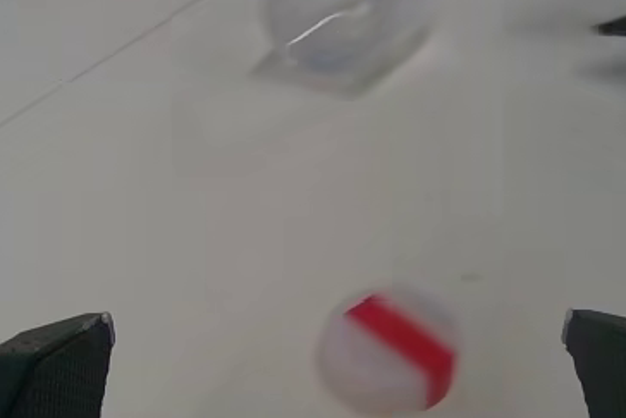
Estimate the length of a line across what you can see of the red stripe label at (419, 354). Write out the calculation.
Real size ≈ 3.4 cm
Edges: (370, 298), (448, 388)
Size in pixels = √((448 - 370)² + (388 - 298)²) = 119 px
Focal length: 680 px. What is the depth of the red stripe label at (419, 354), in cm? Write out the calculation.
Distance from the camera = focal length × real size / size in pixels = 680 × 3.4 / 119 = 19.4 cm
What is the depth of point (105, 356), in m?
0.10
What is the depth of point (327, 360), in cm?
19.9
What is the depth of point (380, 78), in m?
0.33
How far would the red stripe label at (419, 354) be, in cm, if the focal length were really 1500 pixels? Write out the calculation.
Distance from the camera = focal length × real size / size in pixels = 1500 × 3.4 / 119 = 42.9 cm
